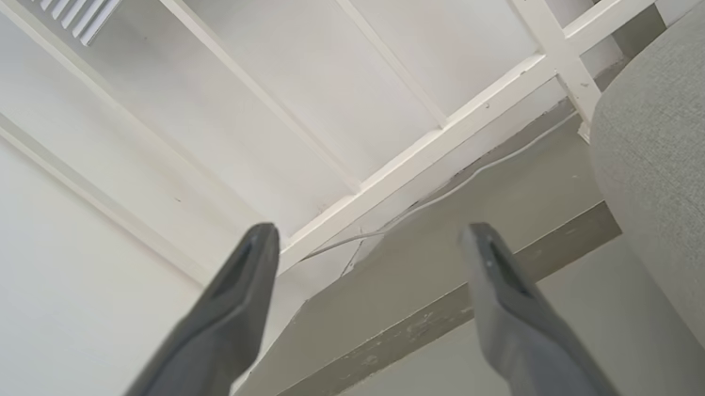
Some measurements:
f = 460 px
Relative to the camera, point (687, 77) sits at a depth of 32.3 cm.
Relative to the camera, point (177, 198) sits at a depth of 95.8 cm.
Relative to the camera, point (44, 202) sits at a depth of 83.8 cm.
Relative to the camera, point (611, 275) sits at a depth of 64.0 cm.
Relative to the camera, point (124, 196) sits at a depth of 90.4 cm.
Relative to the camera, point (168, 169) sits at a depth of 94.7 cm.
